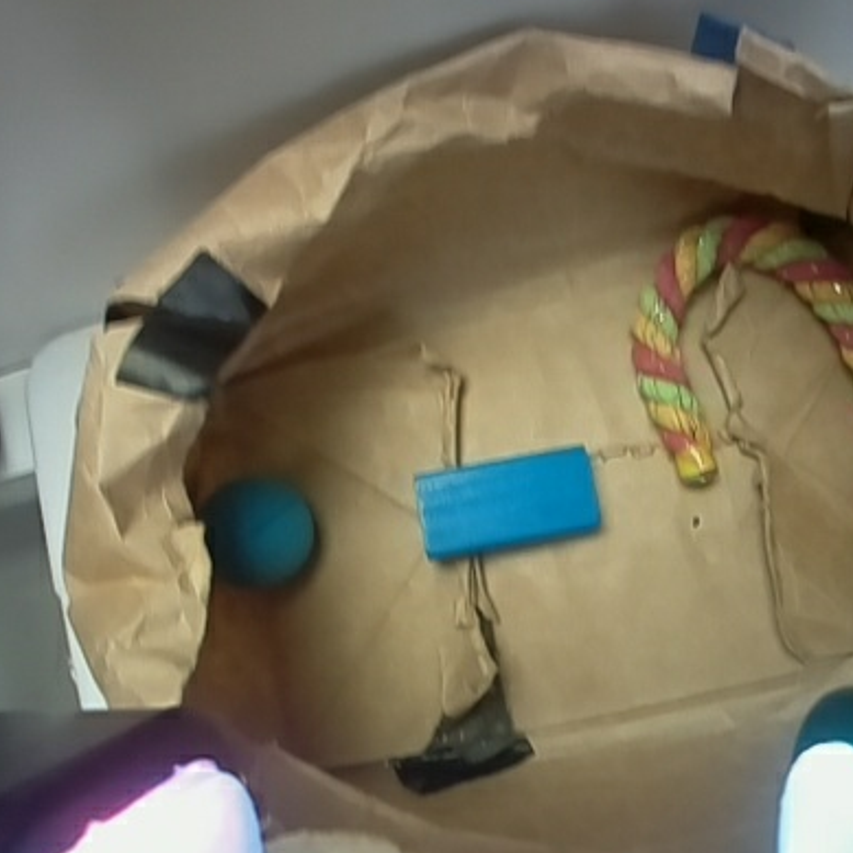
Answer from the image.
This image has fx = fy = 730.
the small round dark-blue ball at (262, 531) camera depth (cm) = 25
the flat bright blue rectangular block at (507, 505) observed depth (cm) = 26
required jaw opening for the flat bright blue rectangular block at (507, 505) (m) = 0.03
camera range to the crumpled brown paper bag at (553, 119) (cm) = 21
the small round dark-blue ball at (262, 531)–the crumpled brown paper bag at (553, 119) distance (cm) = 16
